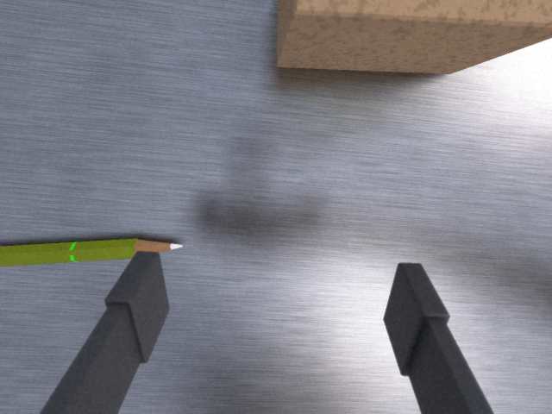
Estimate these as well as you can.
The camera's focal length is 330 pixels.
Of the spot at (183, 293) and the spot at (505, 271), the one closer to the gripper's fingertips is the spot at (183, 293).
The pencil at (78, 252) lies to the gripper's left.
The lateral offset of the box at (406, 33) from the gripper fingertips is 36 mm to the right.
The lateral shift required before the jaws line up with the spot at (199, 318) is 38 mm to the left.
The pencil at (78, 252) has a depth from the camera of 137 mm.
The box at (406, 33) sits 92 mm from the camera.
